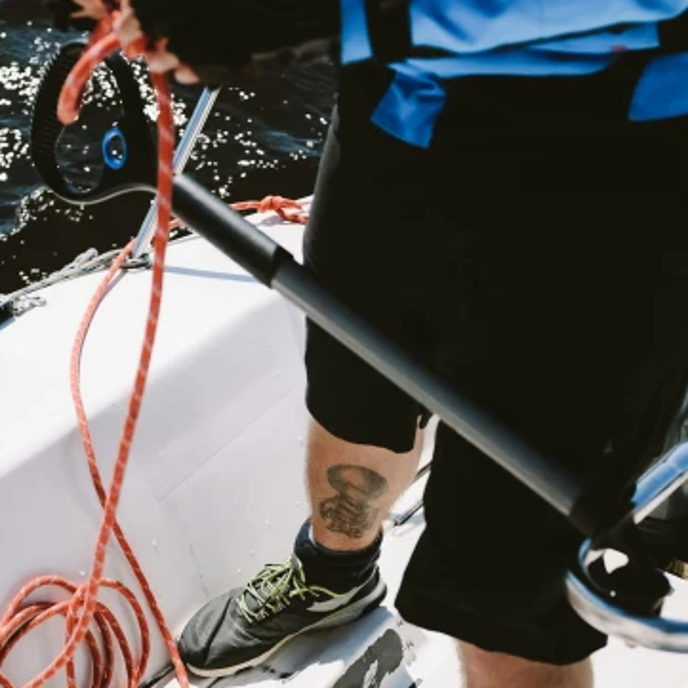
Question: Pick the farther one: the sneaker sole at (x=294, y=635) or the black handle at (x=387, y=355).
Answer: Farther: the sneaker sole

